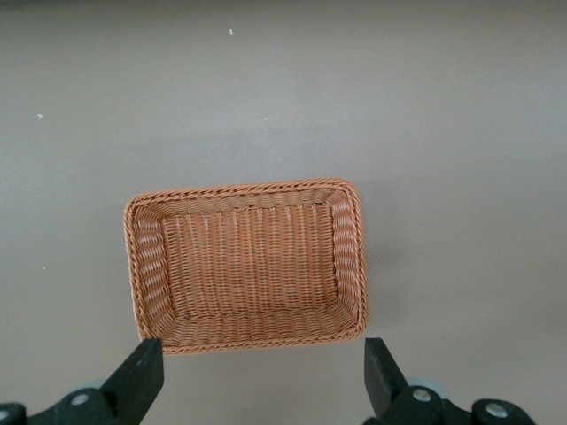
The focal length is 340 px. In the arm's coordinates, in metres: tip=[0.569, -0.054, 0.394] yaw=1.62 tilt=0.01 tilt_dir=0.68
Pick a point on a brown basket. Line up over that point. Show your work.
Brown basket: at (244, 266)
Where the gripper would land: (278, 231)
Gap right in the image ≈ -0.056 m
Gap up in the image ≈ -0.055 m
Image right, in the arm's axes = (cos(yaw), sin(yaw)) = (cos(1.62), sin(1.62)) = (-0.049, 0.999)
Image up, in the arm's axes = (-sin(yaw), cos(yaw)) = (-0.999, -0.049)
Move = gap right · image right + gap up · image up = -0.056 · (-0.049, 0.999) + (-0.055) · (-0.999, -0.049) = (0.058, -0.053) m
Target = tip + move = (0.569, -0.054) + (0.058, -0.053) = (0.627, -0.107) m
Length of the move = √(0.058² + (-0.053)²) = 0.079 m
Lined up to begin with (within 0.02 m)? 0.079 ≥ 0.02, so no
